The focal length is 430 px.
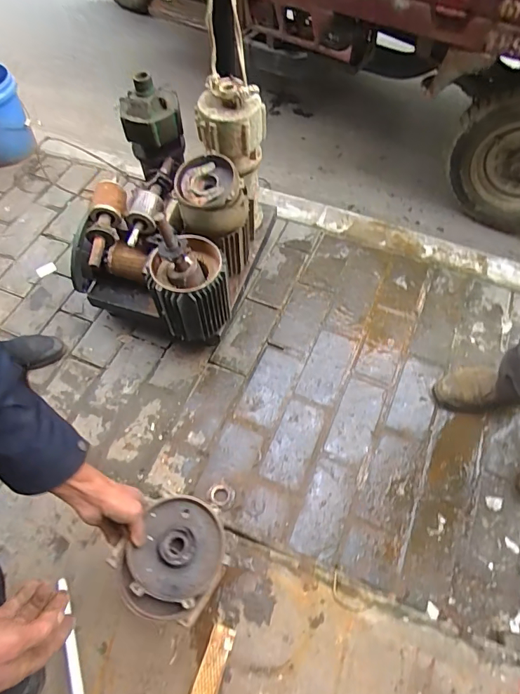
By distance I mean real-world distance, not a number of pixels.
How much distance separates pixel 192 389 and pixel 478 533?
0.788 meters

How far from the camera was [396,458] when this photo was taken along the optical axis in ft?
3.521

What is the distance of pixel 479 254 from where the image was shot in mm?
1486

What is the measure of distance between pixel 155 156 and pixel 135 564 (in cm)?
105.8

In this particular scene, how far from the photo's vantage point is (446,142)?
1.679 meters

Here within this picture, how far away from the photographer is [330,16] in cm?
163.8

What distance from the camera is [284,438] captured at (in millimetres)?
1107

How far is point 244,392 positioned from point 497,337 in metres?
0.780

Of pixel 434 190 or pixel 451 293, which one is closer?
pixel 451 293

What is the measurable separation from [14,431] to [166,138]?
98.7 cm

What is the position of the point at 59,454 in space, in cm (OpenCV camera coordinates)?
(-25.9, 13.9, 54.5)

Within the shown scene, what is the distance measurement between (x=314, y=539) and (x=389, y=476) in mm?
241

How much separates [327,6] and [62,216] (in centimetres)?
126.4

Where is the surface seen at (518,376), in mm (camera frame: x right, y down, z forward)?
(602, 69, 996)

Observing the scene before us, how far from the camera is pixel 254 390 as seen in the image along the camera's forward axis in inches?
46.72

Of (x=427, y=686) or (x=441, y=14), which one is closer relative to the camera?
(x=427, y=686)

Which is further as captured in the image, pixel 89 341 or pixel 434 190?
pixel 434 190

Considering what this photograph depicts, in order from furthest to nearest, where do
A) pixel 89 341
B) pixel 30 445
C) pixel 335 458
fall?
1. pixel 89 341
2. pixel 335 458
3. pixel 30 445

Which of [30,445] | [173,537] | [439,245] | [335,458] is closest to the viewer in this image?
[30,445]

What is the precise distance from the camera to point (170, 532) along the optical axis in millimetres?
685

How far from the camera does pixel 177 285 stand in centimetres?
99.6

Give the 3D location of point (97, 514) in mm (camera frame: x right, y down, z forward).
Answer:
(-239, 248, 624)

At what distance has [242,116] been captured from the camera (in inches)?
41.27
